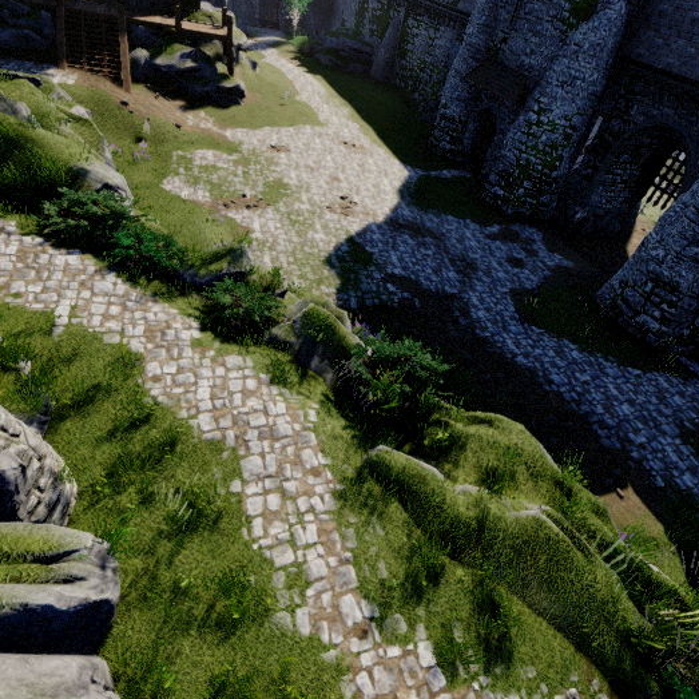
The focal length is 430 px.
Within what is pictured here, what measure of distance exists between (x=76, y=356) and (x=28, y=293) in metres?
2.25

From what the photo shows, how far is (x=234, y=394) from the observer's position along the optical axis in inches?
361

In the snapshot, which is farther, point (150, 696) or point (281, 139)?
point (281, 139)

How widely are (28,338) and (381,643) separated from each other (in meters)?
8.94

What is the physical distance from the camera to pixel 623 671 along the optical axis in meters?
6.50

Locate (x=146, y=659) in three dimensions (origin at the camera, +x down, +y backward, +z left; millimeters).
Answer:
(4134, -5695, 2689)

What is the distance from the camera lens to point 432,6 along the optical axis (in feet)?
122

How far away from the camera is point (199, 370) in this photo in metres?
9.48

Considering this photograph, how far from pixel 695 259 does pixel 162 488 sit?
19.5m

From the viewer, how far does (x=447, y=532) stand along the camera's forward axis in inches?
300

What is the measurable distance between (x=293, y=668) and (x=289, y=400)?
4.93 m

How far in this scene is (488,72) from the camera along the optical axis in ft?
86.7

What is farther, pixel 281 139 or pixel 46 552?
pixel 281 139

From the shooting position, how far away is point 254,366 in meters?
9.90

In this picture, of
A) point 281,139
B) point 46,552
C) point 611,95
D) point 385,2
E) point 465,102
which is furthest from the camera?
point 385,2

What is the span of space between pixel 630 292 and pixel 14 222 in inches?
863

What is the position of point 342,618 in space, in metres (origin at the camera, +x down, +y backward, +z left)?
(4.14, -6.49, 0.09)

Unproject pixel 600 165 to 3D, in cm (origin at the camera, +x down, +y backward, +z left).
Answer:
(-1025, -2363, -1408)

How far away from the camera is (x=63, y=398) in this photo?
8.42 meters

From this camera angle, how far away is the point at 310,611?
649 cm

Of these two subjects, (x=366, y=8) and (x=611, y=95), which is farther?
(x=366, y=8)

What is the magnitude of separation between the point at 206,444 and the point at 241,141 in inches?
900

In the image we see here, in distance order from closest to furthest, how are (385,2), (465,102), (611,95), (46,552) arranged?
(46,552) → (611,95) → (465,102) → (385,2)
